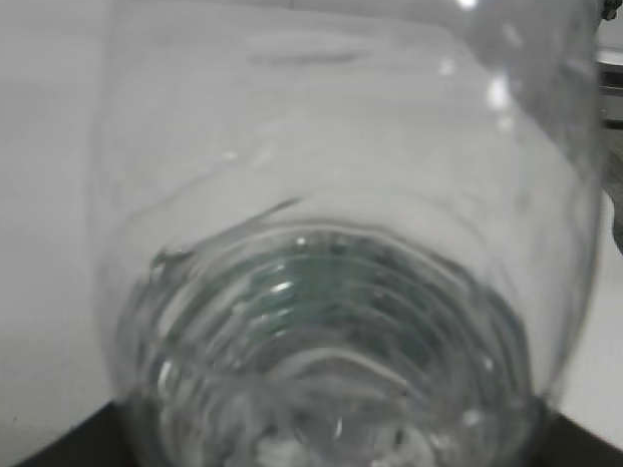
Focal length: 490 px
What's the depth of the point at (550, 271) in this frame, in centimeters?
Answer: 25.4 cm
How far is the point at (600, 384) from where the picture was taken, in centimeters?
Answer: 19.0 cm
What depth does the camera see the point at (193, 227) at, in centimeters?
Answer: 24.7 cm
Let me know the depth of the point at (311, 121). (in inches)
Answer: 13.9 in
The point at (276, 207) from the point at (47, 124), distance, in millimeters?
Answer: 158 mm
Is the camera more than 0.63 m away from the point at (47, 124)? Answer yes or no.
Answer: no
